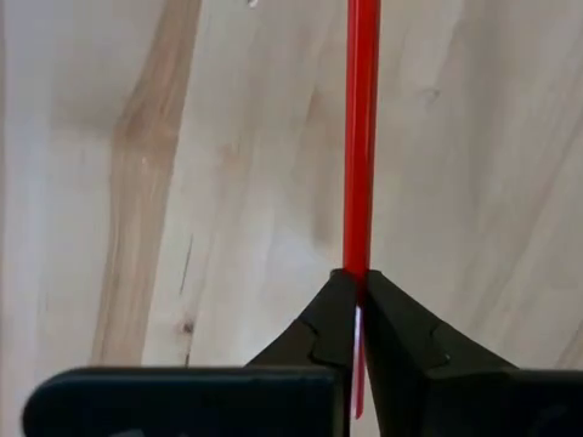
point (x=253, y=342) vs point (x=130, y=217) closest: point (x=130, y=217)
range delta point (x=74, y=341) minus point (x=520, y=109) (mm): 29
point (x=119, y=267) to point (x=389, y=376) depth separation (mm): 91
